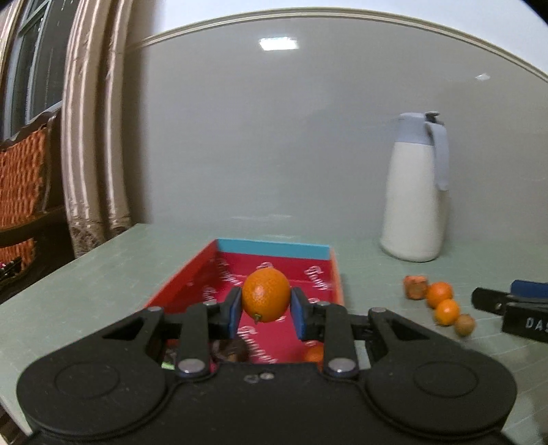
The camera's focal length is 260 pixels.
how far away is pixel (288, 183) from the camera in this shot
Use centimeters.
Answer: 57.0 cm
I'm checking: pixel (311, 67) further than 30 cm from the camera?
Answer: Yes
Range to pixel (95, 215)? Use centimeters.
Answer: 55.2 cm
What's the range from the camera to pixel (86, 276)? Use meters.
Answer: 0.348 m
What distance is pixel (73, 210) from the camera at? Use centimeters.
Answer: 53.9 cm
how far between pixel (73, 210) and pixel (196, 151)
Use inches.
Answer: 14.9 in
